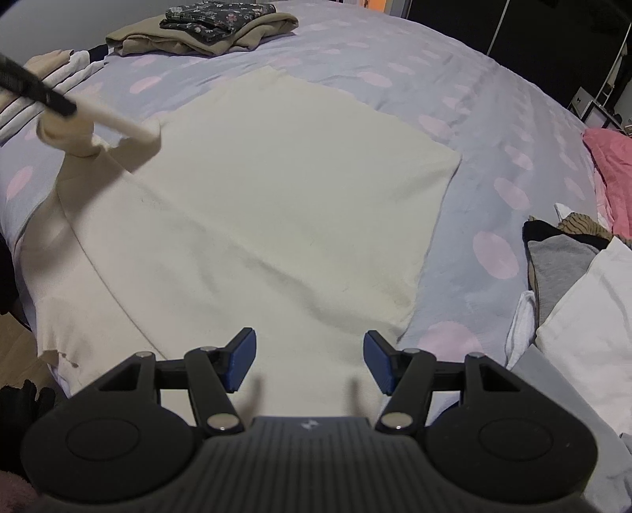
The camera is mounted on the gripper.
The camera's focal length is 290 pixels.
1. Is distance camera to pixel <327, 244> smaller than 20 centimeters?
Nope
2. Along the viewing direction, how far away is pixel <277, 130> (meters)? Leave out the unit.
0.369
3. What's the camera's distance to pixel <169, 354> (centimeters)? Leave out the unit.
20.7
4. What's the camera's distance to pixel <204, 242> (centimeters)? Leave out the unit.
26.3
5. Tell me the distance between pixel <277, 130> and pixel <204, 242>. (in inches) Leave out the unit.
8.0
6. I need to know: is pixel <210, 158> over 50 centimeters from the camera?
Nope
